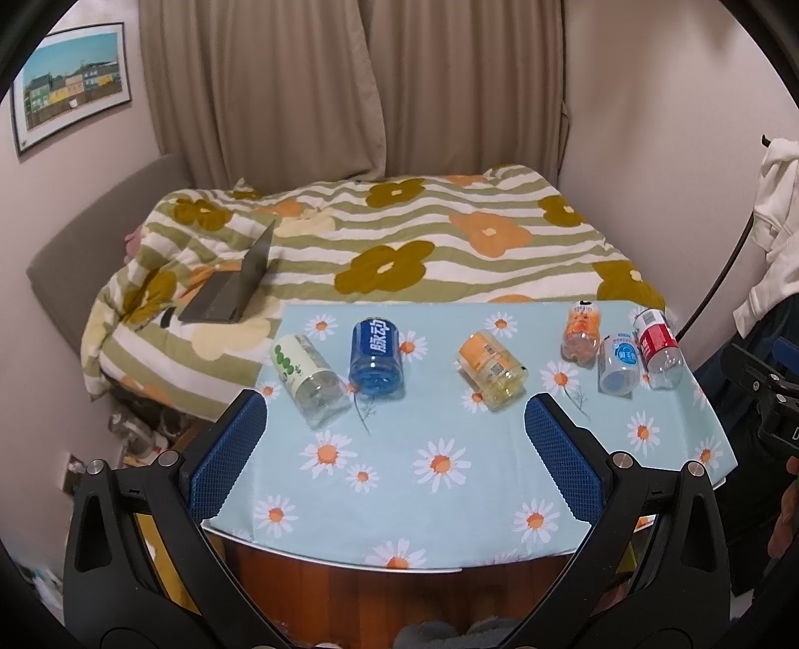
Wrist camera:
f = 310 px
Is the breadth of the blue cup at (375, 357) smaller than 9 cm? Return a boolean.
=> True
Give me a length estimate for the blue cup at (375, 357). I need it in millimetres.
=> 108 mm
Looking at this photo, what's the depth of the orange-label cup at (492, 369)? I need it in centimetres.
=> 34.7 cm
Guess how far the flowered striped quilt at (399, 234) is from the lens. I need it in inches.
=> 40.0 in
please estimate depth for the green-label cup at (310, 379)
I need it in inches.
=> 13.6 in
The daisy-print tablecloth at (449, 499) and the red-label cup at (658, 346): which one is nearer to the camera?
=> The daisy-print tablecloth
